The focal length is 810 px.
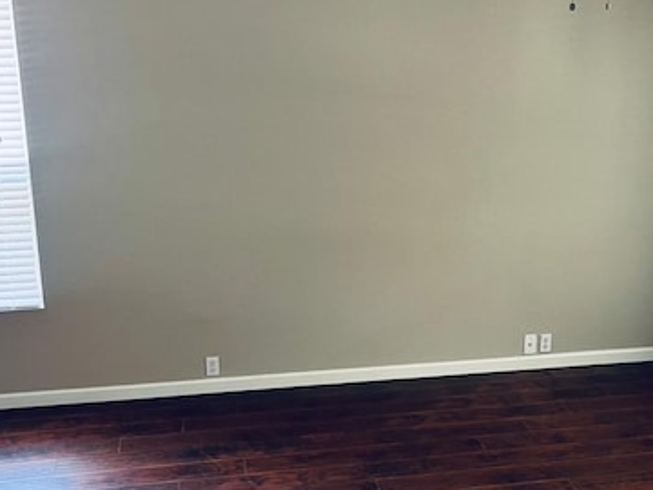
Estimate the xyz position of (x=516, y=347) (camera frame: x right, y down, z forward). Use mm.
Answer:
(1122, 606, 4770)

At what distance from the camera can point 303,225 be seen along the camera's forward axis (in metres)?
4.39

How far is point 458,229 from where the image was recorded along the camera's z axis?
4511 mm

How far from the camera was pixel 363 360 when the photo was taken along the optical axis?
466 cm

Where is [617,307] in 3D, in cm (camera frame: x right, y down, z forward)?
(173, 37, 477)

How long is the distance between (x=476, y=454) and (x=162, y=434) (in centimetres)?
157

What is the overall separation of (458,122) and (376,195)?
587 mm

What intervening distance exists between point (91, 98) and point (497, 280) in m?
2.39

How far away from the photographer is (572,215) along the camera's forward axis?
4568mm

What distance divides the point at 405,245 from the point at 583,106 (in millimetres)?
1246

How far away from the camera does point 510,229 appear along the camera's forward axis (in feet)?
14.9

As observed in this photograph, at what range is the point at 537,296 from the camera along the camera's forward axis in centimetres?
469

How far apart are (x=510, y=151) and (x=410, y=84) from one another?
68cm

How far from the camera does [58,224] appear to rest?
4220mm

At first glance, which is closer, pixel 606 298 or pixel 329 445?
pixel 329 445

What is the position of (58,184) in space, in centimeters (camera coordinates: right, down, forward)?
(-134, -31, 417)

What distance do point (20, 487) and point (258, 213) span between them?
172cm

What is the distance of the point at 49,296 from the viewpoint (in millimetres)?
4322

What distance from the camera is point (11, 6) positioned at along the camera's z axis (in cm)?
391
